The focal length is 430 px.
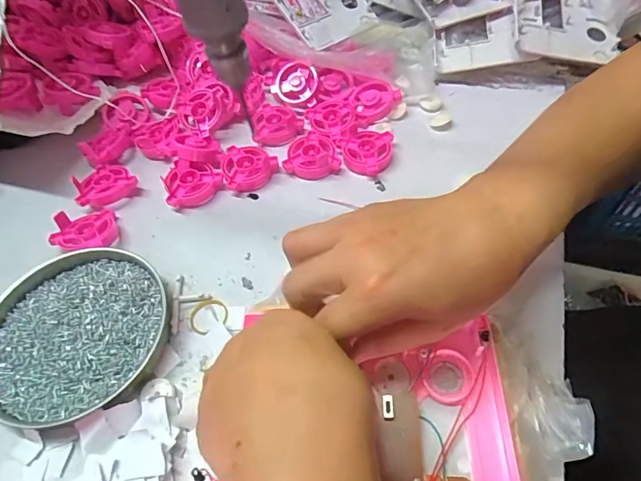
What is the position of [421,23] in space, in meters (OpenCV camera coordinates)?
(0.121, -0.261, 0.513)

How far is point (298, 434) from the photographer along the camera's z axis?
0.146 meters

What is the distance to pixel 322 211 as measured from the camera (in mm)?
395

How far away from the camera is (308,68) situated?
460 millimetres

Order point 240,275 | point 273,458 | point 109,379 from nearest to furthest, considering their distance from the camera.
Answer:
point 273,458 < point 109,379 < point 240,275

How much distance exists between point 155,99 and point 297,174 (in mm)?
195

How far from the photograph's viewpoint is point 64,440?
0.292 meters

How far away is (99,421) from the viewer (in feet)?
0.942

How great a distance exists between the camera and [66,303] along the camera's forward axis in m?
0.343

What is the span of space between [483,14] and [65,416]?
1.802ft

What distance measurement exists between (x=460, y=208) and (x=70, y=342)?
0.980ft

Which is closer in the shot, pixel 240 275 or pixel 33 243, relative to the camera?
pixel 240 275

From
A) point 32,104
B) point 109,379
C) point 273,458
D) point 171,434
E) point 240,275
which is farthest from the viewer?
point 32,104

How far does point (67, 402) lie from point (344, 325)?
21.9 centimetres

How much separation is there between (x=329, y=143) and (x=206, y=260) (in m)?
0.166

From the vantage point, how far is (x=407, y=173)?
412mm

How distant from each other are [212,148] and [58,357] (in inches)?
8.74

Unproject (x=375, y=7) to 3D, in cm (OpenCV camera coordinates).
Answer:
(6.9, -29.2, 53.5)

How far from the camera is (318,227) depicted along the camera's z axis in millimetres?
238

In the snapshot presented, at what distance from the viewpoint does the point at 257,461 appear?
14.5 cm

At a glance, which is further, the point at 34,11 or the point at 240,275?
the point at 34,11

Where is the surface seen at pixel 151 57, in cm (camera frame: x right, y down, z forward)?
(-19.5, -21.2, 49.7)

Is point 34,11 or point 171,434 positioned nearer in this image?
point 171,434
